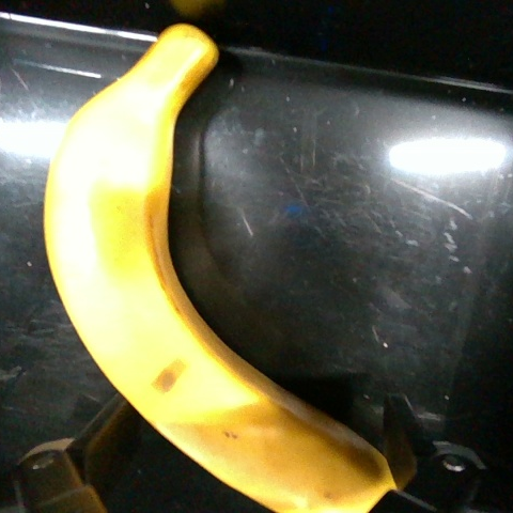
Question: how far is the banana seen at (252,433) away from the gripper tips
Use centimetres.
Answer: 2.9

